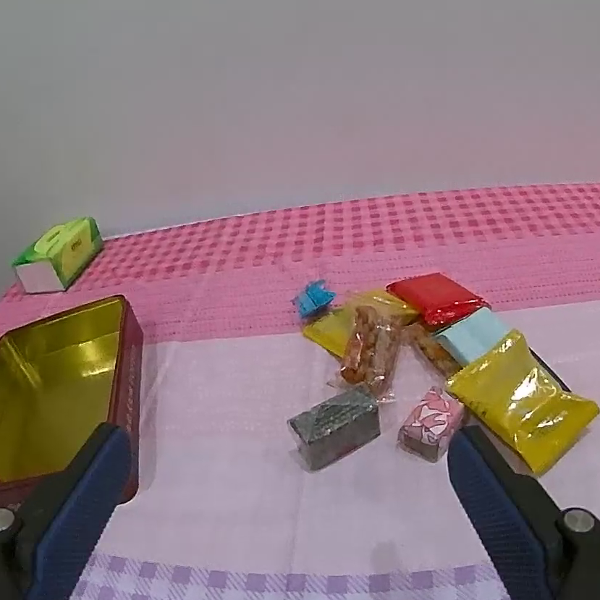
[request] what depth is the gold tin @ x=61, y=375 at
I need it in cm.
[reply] 45.4 cm
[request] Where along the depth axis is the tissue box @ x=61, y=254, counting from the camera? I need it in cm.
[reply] 61.0 cm
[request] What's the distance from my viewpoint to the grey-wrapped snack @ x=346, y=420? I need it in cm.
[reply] 29.6 cm
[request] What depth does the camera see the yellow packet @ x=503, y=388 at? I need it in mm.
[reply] 285 mm
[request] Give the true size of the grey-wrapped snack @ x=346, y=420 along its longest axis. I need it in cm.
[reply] 6.1 cm
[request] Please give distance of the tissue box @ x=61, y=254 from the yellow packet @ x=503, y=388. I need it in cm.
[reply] 60.8 cm
